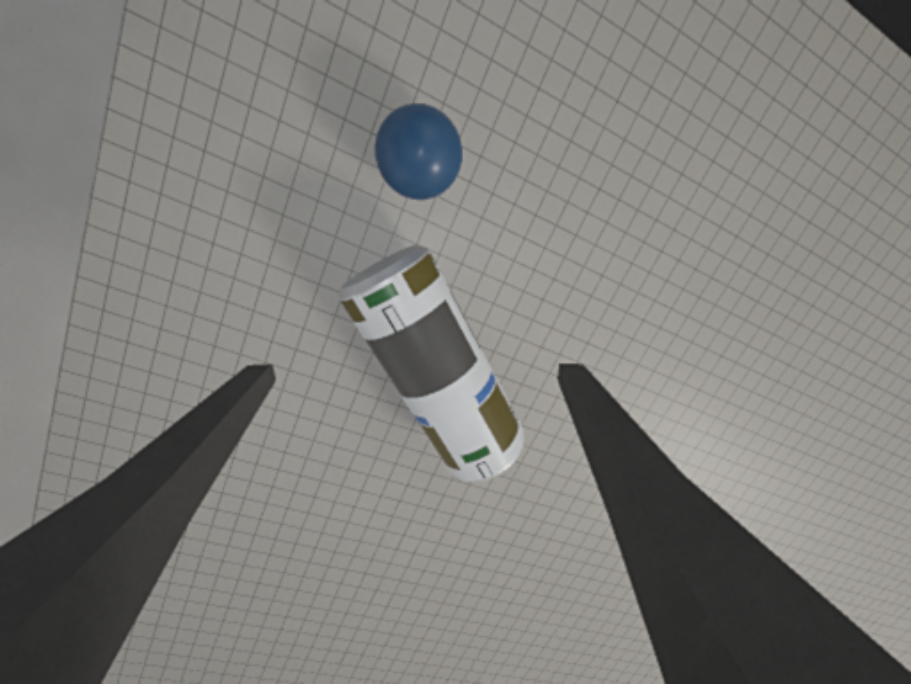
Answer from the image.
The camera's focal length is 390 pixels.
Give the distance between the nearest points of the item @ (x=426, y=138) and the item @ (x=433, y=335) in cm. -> 2.2 cm
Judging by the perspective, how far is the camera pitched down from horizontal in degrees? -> 69°
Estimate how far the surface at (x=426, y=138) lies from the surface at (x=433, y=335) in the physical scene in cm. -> 8.9 cm
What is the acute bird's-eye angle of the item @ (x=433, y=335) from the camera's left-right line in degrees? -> 63°
